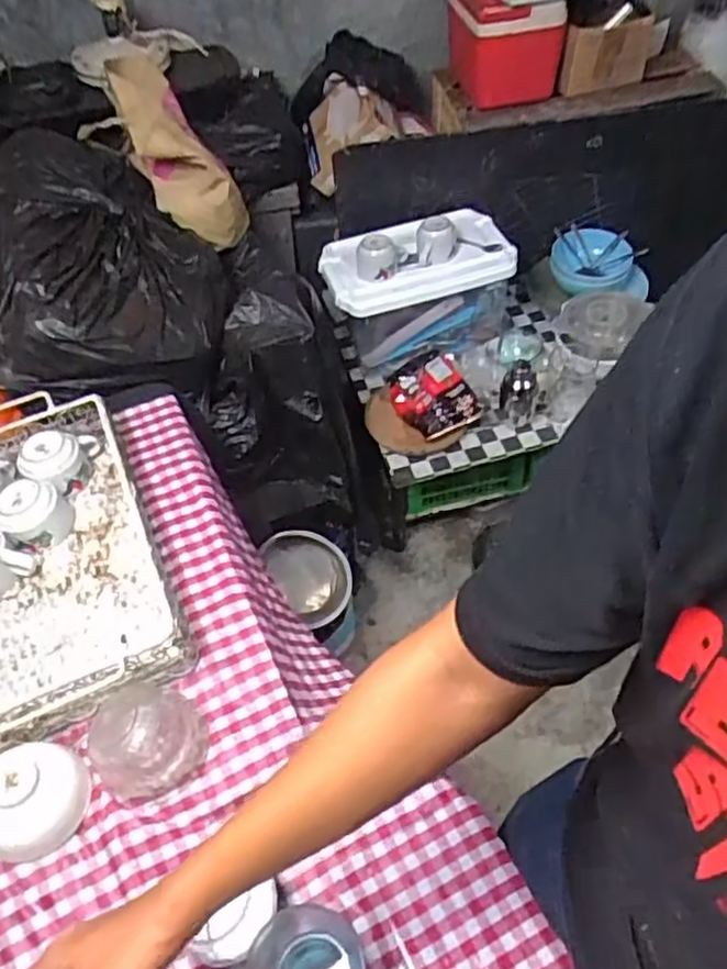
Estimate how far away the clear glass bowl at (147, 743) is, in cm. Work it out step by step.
Opposite edges: (145, 682), (145, 801)
True span ≈ 12.0 cm
Span in the image = 801 − 682 = 119 px
Focal length ≈ 720 px
Depth = focal length × true span / span in the image = 720 × 12.0 / 119 = 72.6 cm
